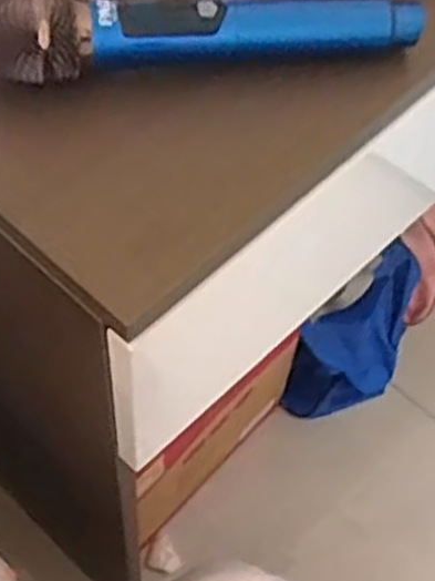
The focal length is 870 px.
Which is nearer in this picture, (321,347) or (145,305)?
(145,305)

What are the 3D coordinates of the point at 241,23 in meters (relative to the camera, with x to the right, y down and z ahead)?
(0.013, -0.147, 0.514)

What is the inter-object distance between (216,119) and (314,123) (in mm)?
58

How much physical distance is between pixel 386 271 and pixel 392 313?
2.27 inches

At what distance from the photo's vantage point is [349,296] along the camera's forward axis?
1.143m

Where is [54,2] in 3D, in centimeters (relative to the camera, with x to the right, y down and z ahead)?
(-8.7, -15.0, 47.9)

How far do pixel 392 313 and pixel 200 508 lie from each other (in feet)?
1.214

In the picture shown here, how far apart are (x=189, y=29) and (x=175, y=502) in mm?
743

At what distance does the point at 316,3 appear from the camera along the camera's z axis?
52.2cm

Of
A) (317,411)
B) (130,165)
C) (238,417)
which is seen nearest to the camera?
(130,165)

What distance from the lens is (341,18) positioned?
1.714 ft

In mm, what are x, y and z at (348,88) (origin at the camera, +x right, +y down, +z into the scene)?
(76, -118, 542)

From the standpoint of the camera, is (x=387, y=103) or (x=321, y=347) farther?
(x=321, y=347)

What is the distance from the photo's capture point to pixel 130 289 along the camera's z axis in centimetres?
45.3

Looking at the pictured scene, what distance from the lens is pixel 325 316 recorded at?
1.151 meters

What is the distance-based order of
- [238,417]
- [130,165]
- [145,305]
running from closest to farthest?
[145,305] < [130,165] < [238,417]

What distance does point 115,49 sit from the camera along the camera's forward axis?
0.498m

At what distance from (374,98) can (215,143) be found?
10.2 cm

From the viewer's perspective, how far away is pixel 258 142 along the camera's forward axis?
51.5 centimetres

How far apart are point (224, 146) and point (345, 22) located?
97mm

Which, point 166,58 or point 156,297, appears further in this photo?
point 166,58

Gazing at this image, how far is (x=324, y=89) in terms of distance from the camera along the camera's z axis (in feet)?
1.771

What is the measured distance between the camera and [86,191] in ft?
1.612
